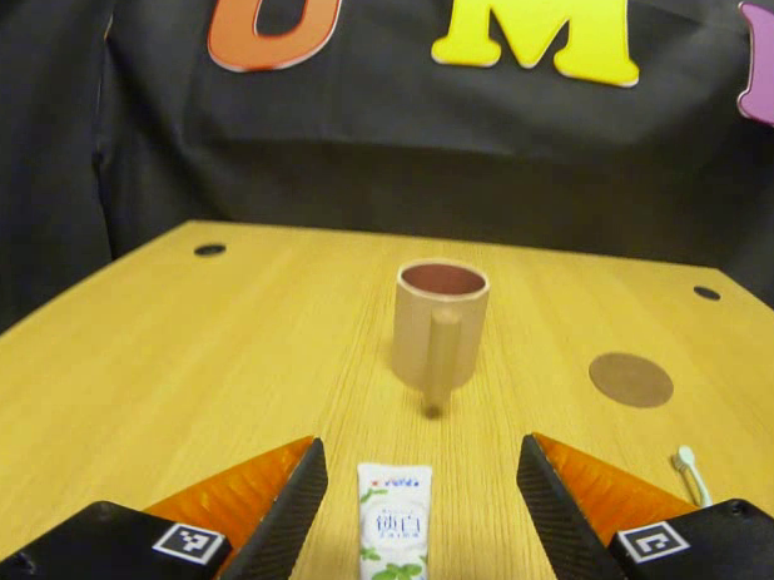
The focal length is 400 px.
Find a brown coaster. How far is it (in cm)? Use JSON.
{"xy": [631, 378], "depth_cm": 33.6}
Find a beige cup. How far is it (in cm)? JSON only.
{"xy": [438, 325], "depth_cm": 26.9}
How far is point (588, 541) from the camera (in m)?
0.07
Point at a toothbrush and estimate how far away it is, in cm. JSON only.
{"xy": [689, 465], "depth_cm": 21.9}
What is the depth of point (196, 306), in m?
0.41
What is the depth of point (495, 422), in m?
0.28
